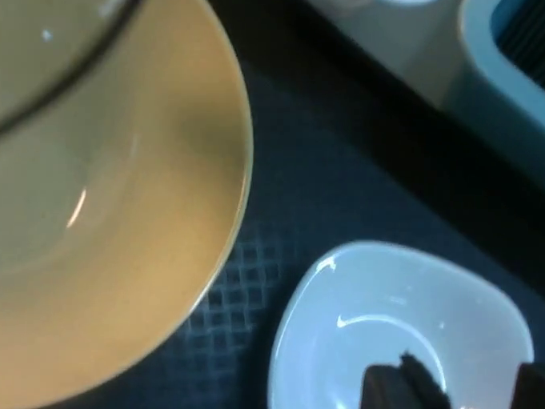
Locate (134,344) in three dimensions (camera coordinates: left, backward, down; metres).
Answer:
(0.056, -0.291, 0.057)

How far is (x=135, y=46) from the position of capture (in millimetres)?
360

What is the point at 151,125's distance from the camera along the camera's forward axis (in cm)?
36.1

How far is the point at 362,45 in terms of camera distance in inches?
16.70

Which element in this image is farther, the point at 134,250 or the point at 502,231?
the point at 502,231

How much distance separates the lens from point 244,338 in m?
0.370

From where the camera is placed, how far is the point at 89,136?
14.59 inches

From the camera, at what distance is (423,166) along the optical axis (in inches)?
16.46

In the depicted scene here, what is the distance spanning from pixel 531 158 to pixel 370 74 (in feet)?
0.315

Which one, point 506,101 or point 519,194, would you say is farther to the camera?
point 519,194

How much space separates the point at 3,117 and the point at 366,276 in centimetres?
20.3

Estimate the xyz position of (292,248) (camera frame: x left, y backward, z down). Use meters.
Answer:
(-0.011, -0.389, 0.023)

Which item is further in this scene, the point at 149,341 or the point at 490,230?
the point at 490,230

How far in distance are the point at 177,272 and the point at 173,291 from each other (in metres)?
0.011

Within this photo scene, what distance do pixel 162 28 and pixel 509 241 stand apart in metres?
0.222

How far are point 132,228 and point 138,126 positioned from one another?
54 millimetres

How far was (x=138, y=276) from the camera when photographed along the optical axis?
0.326m

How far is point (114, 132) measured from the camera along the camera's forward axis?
1.213ft

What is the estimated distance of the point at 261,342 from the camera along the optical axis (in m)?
0.371

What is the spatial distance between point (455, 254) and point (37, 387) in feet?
0.781

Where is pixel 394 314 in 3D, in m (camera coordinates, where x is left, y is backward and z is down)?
(-0.063, -0.384, 0.057)
